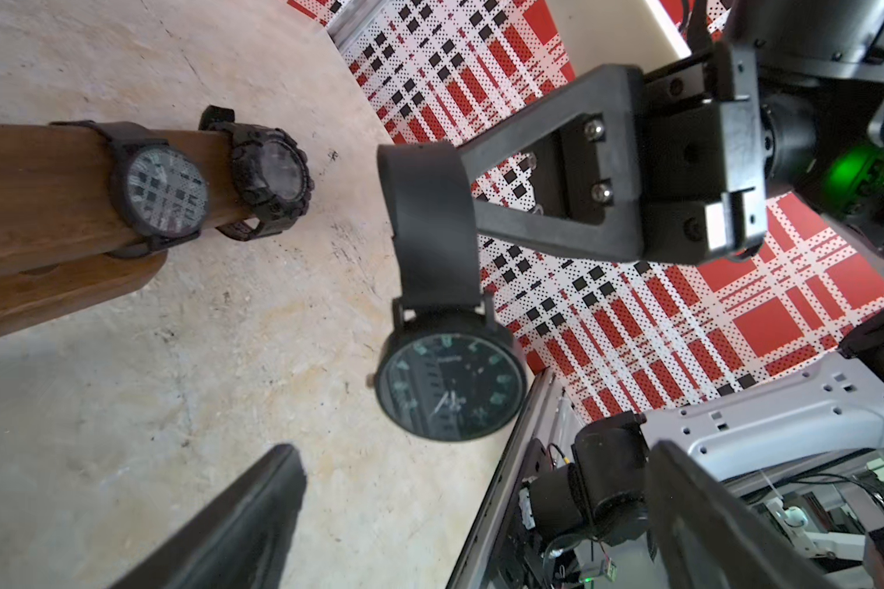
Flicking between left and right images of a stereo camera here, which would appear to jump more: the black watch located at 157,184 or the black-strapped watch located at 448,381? The black-strapped watch.
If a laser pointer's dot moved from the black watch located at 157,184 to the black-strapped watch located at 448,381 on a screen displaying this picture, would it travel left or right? Right.
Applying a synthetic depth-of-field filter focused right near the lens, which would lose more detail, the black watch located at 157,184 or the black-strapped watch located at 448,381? The black watch.
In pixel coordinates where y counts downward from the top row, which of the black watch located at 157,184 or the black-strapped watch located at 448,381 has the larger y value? The black-strapped watch.
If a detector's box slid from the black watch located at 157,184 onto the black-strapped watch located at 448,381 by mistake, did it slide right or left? Right.
